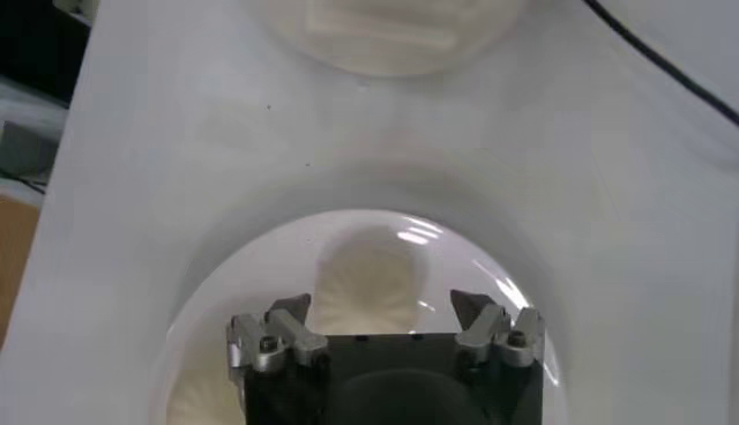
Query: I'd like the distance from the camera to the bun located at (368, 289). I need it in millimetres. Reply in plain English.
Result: The distance between the camera and the bun located at (368, 289) comes out to 303mm.
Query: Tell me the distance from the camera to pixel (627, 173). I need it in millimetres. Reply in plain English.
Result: The camera sees pixel (627, 173) at a depth of 342mm.
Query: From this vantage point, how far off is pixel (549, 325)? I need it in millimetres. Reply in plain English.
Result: In camera coordinates, pixel (549, 325) has a depth of 321mm.
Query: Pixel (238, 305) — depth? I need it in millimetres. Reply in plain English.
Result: The camera sees pixel (238, 305) at a depth of 289mm.
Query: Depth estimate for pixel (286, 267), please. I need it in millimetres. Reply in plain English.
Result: Pixel (286, 267) is at a depth of 295mm.
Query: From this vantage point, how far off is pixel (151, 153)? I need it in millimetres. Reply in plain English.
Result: The estimated depth of pixel (151, 153) from the camera is 314mm.
